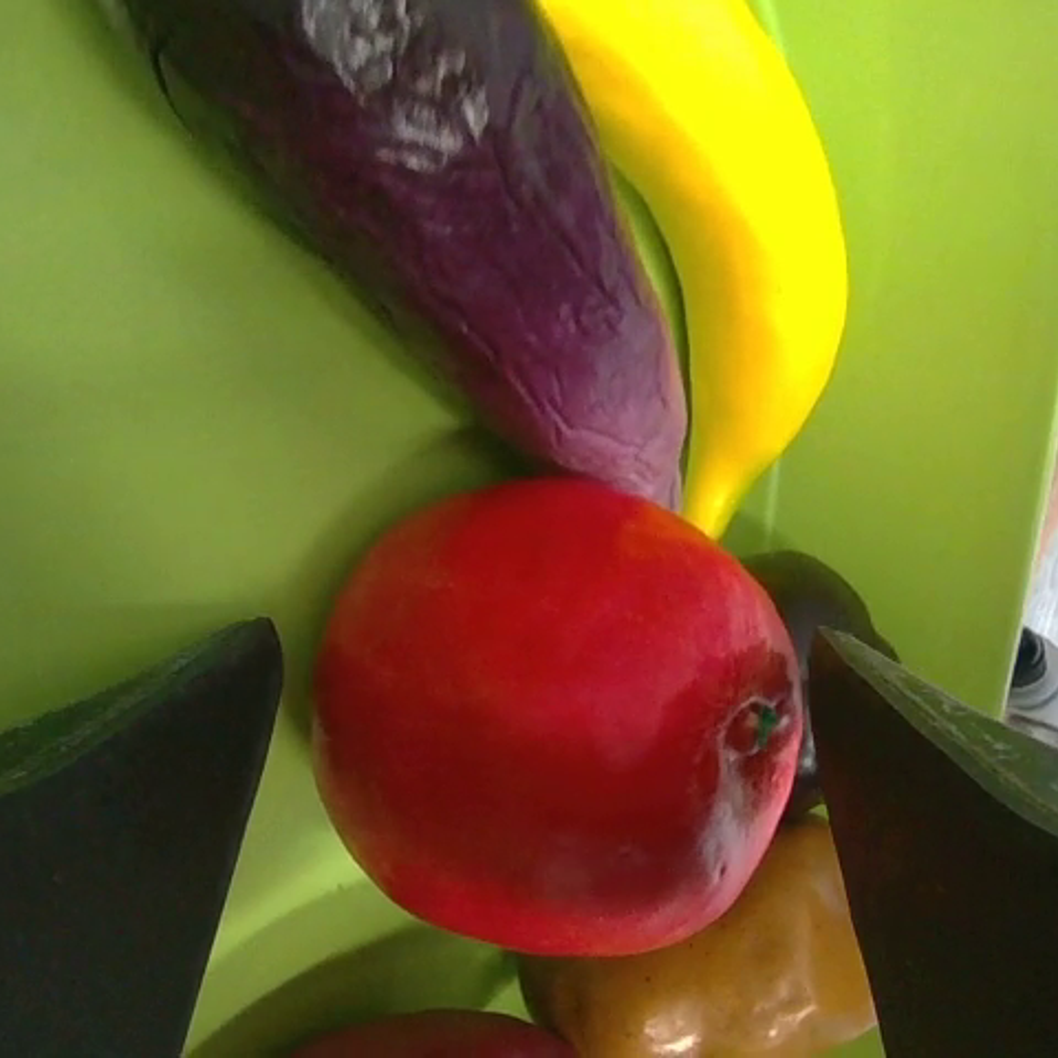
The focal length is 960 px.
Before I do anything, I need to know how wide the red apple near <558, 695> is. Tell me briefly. To fit around the red apple near <558, 695>, the fingers should spread 75 millimetres.
